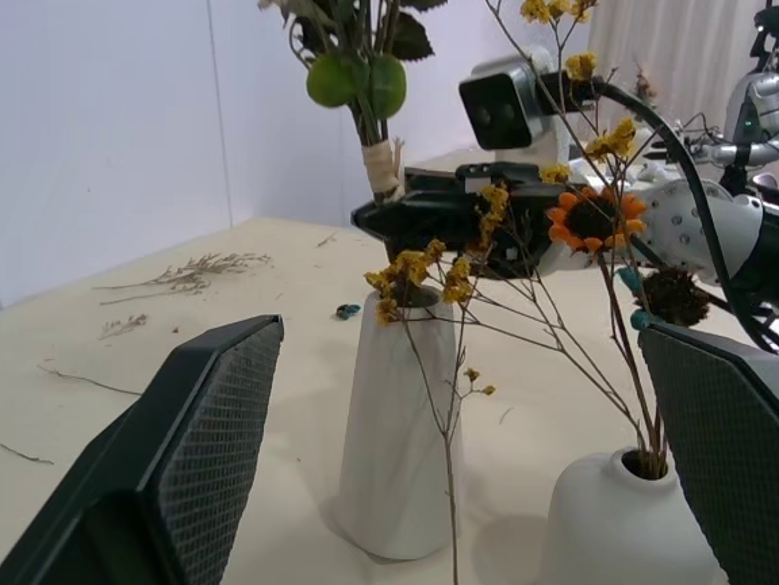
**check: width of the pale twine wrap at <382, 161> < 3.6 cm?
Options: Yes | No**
Yes

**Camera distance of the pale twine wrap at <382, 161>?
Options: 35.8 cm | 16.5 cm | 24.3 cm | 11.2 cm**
24.3 cm

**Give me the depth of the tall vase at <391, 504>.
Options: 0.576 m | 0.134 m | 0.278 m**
0.278 m

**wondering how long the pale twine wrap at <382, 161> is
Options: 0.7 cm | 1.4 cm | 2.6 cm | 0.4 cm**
2.6 cm

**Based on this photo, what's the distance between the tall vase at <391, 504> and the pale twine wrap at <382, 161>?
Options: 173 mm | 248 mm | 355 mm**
173 mm

